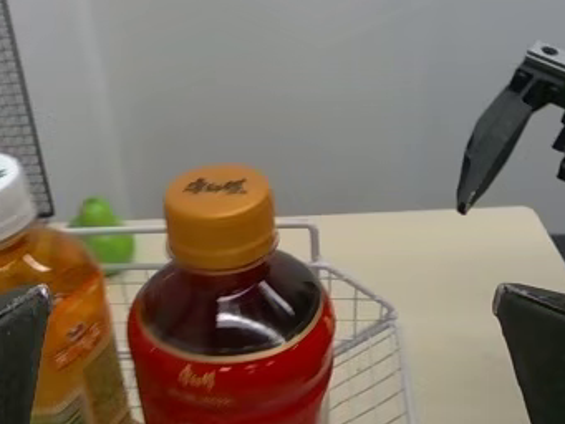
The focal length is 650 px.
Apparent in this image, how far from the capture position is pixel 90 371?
0.720 feet

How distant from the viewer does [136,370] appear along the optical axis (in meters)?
0.190

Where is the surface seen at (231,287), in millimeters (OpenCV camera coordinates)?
(-14, 21, 181)

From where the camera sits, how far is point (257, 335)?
0.178 meters

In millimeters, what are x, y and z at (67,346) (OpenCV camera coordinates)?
(-71, 44, 208)

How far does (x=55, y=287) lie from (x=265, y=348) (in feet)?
0.245

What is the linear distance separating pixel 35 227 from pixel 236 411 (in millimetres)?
91

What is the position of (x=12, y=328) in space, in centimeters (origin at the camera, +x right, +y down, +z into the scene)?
(-3.5, 1.5, 8.1)

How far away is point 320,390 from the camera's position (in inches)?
7.55

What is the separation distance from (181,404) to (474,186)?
0.121 meters

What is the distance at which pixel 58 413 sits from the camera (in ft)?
0.708

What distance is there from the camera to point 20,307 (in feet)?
0.276

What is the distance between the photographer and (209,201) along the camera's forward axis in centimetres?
17.1

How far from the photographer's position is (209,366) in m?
0.174

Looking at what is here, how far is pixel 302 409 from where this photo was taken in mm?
188
